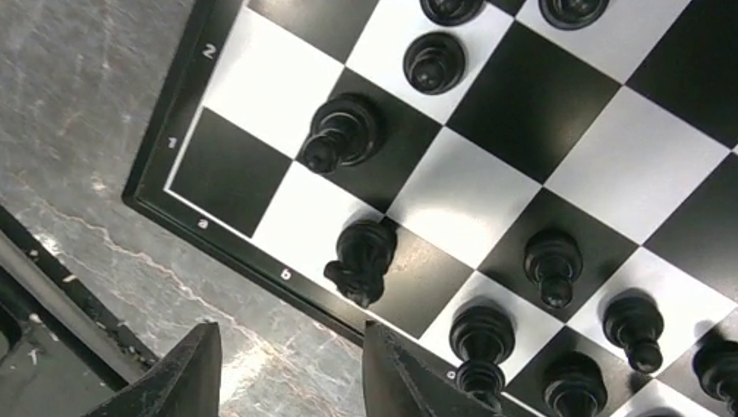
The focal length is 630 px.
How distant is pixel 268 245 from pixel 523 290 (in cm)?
8.0

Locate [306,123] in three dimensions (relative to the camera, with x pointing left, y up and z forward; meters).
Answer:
(0.018, 0.024, 0.185)

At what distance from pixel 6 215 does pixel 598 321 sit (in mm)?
221

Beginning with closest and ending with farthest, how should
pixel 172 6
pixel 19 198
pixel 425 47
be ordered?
pixel 425 47
pixel 172 6
pixel 19 198

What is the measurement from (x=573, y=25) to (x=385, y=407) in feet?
0.339

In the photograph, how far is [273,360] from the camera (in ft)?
0.790

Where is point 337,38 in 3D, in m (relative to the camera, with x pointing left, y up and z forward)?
(0.009, 0.045, 0.174)

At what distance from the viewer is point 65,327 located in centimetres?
26.1

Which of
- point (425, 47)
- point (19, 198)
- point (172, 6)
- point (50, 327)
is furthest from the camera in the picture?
point (50, 327)

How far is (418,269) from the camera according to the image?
0.196 meters

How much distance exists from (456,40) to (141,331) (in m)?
0.167

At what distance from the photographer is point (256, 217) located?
7.83 inches

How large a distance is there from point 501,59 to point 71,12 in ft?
0.450

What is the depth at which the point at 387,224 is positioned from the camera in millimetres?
192

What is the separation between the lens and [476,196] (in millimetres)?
184

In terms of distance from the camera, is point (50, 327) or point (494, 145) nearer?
point (494, 145)

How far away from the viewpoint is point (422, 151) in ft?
0.597

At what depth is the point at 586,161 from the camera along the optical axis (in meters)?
0.175

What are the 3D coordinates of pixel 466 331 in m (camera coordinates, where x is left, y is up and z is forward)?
(-0.029, -0.037, 0.191)

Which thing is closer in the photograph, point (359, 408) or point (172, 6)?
point (172, 6)

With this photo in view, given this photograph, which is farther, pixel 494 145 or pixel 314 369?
pixel 314 369

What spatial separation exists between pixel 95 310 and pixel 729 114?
22.7 centimetres

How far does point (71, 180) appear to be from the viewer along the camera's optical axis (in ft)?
0.742
